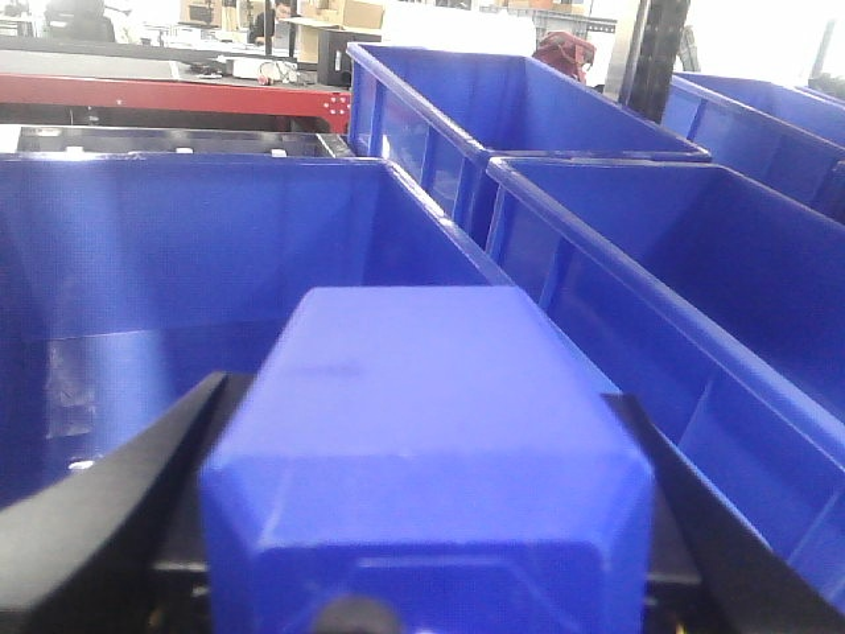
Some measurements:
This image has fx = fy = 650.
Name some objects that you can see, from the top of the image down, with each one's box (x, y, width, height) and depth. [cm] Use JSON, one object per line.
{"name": "blue plastic bin", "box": [349, 44, 360, 202], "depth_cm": 77.2}
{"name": "blue plastic bin", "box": [663, 74, 182, 147], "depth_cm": 101.7}
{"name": "blue plastic bin", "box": [0, 156, 507, 349], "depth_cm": 57.7}
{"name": "blue plastic bin", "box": [489, 158, 356, 454], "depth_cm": 82.4}
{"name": "blue plastic bin", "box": [201, 287, 451, 347], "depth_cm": 6.9}

